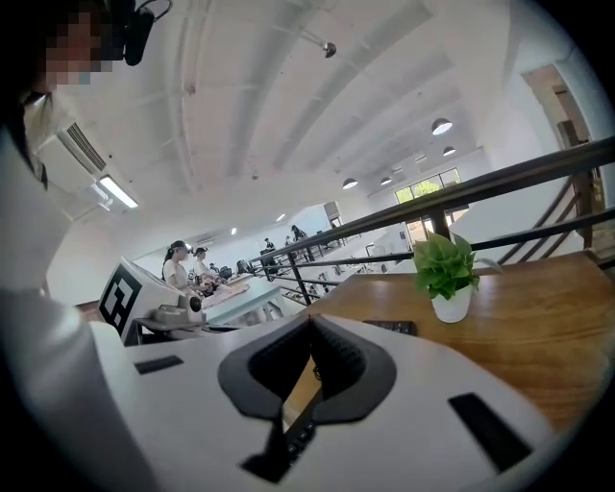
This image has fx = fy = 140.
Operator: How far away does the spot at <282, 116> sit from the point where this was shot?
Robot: Its depth is about 2.479 metres.
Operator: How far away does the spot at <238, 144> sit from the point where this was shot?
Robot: Its depth is about 2.693 metres.
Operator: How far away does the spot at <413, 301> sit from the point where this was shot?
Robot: Its depth is about 0.375 metres.
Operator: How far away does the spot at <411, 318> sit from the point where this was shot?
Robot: Its depth is about 0.313 metres.
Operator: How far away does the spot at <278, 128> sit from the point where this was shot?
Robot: Its depth is about 2.742 metres.
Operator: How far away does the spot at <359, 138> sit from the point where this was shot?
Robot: Its depth is about 3.772 metres.
